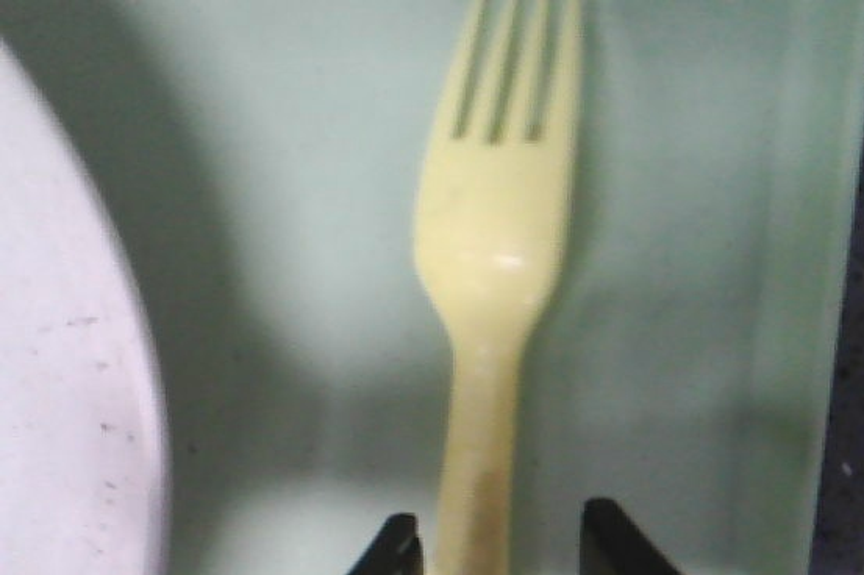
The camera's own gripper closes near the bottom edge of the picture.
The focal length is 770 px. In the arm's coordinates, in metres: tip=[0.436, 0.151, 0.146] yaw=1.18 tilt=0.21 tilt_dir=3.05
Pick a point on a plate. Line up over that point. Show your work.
Plate: at (82, 414)
Where the gripper would land: (521, 508)
Gap right in the image ~ -0.071 m
Gap up in the image ~ 0.023 m
Image right, in the arm's axes = (cos(yaw), sin(yaw)) = (cos(1.18), sin(1.18)) = (0.381, 0.925)
Image up, in the arm's axes = (-sin(yaw), cos(yaw)) = (-0.925, 0.381)
Move = gap right * image right + gap up * image up = -0.071 * (0.381, 0.925) + 0.023 * (-0.925, 0.381) = (-0.048, -0.057) m
New position = tip + move = (0.436, 0.151) + (-0.048, -0.057) = (0.388, 0.094) m
Distance to move = sqrt((-0.048)**2 + (-0.057)**2) = 0.075 m
Lined up to begin with (within 0.02 m)? 0.075 >= 0.02, so no
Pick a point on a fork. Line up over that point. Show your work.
Fork: at (491, 219)
Where the gripper would land: (521, 508)
Gap right in the image ~ -0.003 m
Gap up in the image ~ 0.053 m
Image right, in the arm's axes = (cos(yaw), sin(yaw)) = (cos(1.18), sin(1.18)) = (0.381, 0.925)
Image up, in the arm's axes = (-sin(yaw), cos(yaw)) = (-0.925, 0.381)
Move = gap right * image right + gap up * image up = -0.003 * (0.381, 0.925) + 0.053 * (-0.925, 0.381) = (-0.050, 0.017) m
New position = tip + move = (0.436, 0.151) + (-0.050, 0.017) = (0.386, 0.168) m
Distance to move = sqrt((-0.050)**2 + 0.017**2) = 0.053 m
Lined up to begin with (within 0.02 m)? 0.053 >= 0.02, so no
